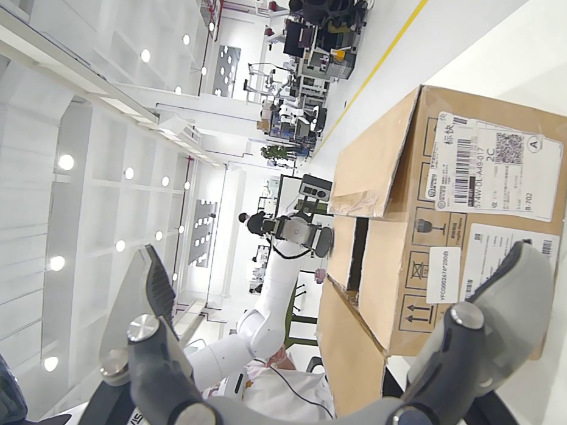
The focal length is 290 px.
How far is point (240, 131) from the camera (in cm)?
604.5
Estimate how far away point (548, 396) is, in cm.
25.0
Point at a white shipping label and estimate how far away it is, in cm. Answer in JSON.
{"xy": [494, 164], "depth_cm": 25.6}
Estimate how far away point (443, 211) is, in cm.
25.3
